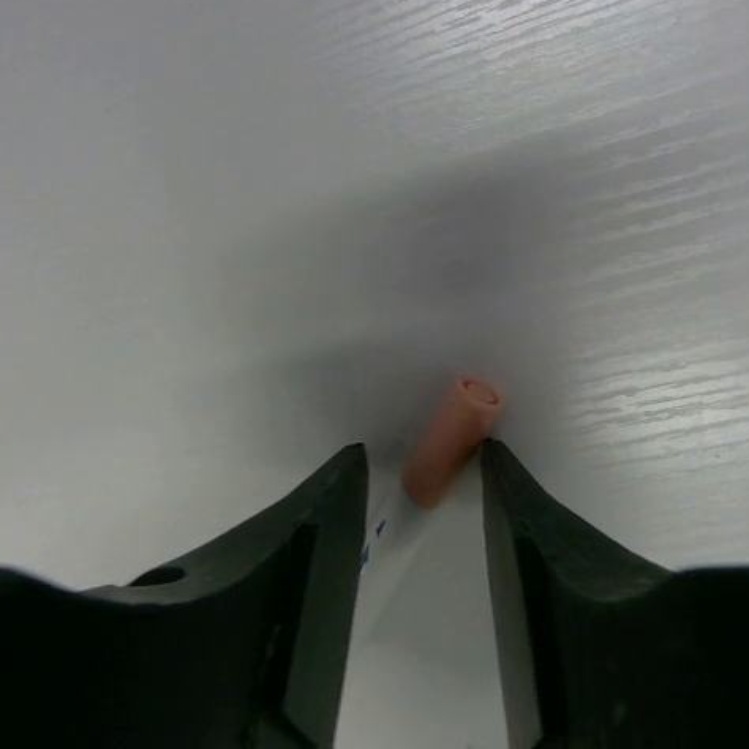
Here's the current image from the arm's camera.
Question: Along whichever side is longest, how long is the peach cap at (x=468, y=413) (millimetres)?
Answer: Looks like 35 millimetres.

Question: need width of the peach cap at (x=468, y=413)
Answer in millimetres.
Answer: Best guess: 12 millimetres.

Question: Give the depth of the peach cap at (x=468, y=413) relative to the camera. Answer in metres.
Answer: The peach cap at (x=468, y=413) sits about 0.143 metres away.

